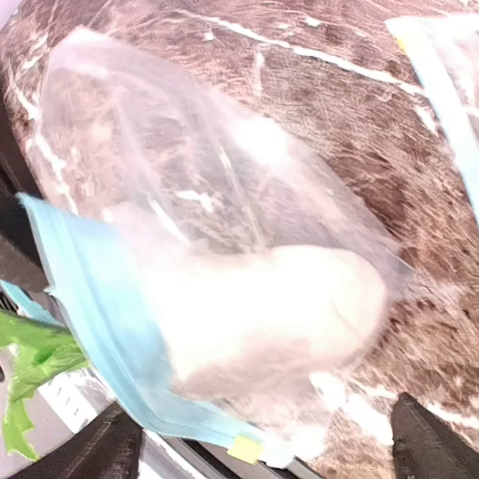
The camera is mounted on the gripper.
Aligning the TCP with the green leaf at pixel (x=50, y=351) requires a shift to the left.
